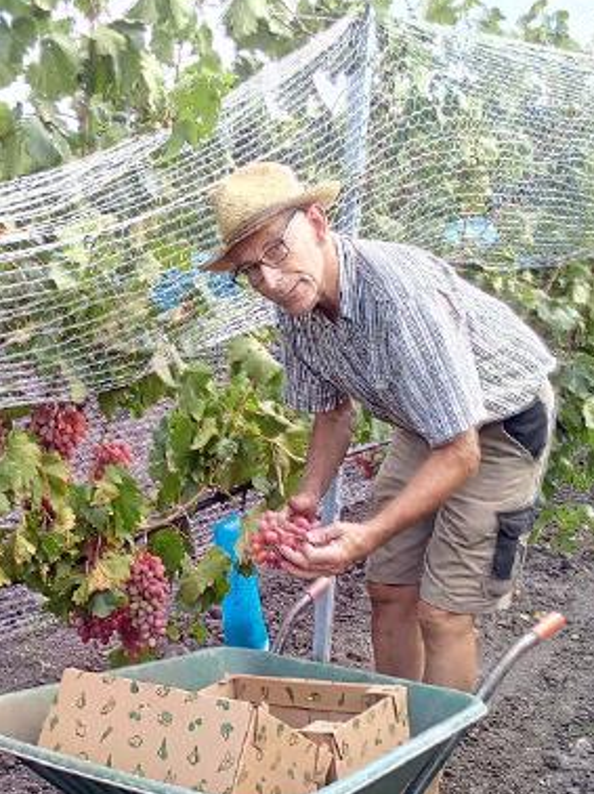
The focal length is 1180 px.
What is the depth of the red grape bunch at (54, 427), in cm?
290.8
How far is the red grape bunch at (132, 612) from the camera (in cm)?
310.7
